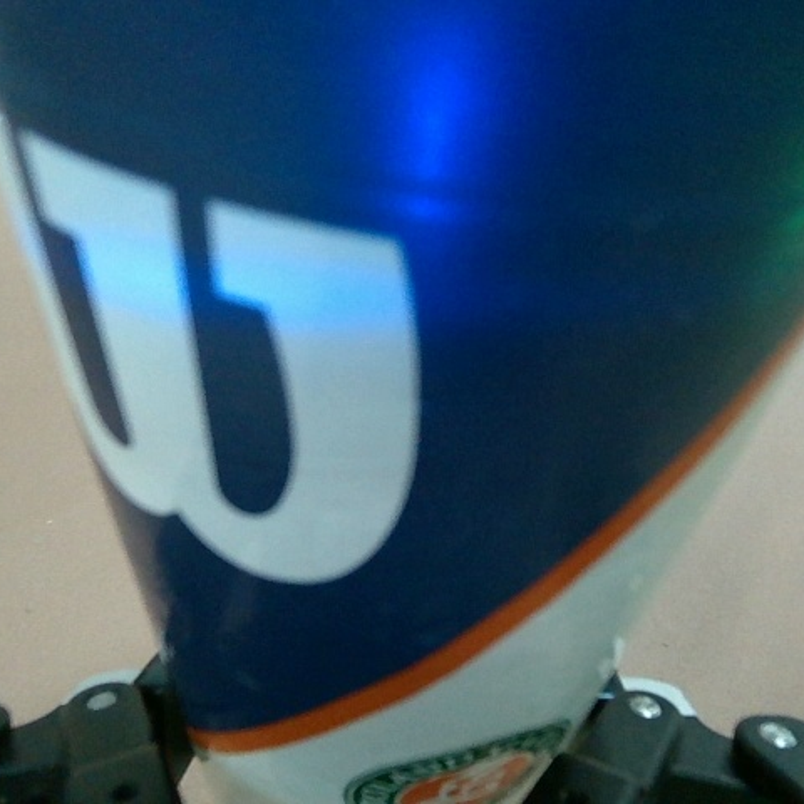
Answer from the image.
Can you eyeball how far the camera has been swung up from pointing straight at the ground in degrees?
48
